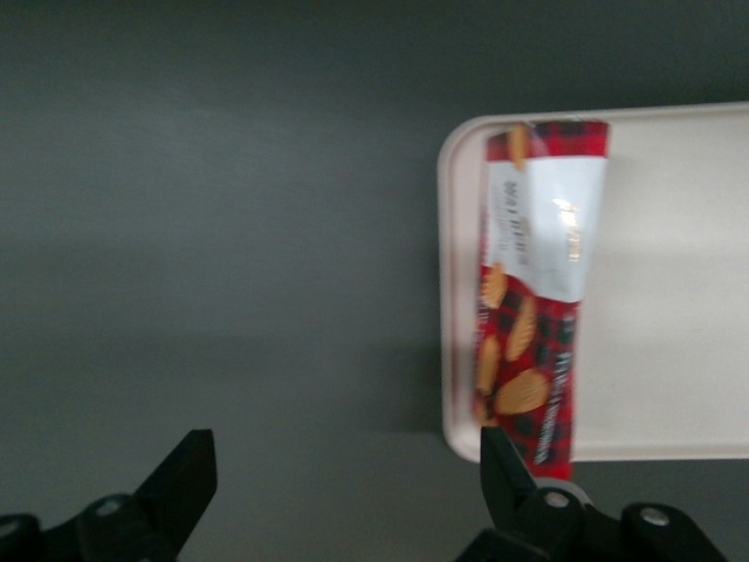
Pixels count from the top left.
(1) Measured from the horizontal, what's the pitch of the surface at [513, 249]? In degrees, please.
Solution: 74 deg
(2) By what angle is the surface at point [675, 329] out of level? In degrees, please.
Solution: 0 deg
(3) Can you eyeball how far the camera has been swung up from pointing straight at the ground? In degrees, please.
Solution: 12 deg
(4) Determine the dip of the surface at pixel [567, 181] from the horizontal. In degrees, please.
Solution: 15 deg
